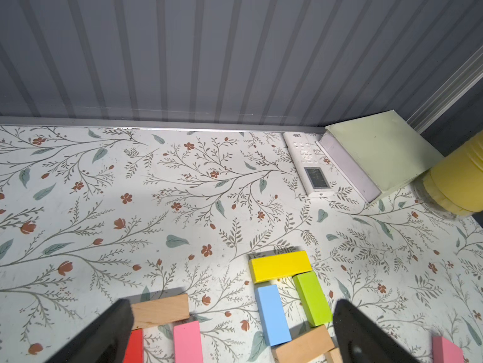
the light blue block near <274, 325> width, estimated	3.1cm
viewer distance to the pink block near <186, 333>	23.4cm
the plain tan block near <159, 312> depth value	24.0cm
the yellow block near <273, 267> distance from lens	29.9cm
